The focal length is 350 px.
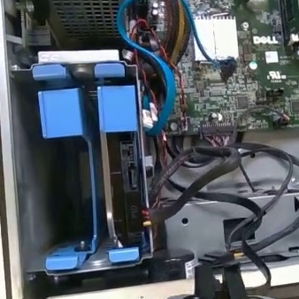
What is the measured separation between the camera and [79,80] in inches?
8.39

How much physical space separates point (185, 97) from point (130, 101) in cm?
14.9

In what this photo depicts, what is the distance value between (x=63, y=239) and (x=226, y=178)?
0.542ft

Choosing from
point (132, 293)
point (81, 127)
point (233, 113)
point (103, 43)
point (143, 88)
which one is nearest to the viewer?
point (132, 293)

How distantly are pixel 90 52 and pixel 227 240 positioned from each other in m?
0.159

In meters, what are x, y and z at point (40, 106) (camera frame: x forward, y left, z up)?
(0.199, 0.058, 0.023)

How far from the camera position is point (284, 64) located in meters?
0.355

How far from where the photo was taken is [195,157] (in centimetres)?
33.0

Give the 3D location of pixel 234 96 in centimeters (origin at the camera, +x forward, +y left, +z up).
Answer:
(34.8, -8.5, 5.3)

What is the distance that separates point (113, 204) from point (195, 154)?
5.72 inches

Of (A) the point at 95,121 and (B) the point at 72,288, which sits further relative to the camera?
(A) the point at 95,121

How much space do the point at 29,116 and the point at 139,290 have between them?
126 mm

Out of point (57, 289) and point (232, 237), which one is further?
point (232, 237)

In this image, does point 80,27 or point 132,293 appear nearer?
point 132,293

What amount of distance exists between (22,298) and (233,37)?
29.3 centimetres

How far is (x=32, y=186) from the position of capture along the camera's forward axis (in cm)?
22.6

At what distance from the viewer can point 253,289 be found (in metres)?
0.182

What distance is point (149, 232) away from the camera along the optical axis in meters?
0.197

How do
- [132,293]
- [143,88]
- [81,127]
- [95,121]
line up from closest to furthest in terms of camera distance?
[132,293]
[81,127]
[95,121]
[143,88]

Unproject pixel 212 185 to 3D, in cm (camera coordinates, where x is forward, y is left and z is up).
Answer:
(34.8, -6.4, -3.6)

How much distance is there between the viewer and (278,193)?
0.260m

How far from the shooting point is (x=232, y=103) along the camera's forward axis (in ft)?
1.138

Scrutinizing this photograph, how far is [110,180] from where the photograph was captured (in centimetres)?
20.3
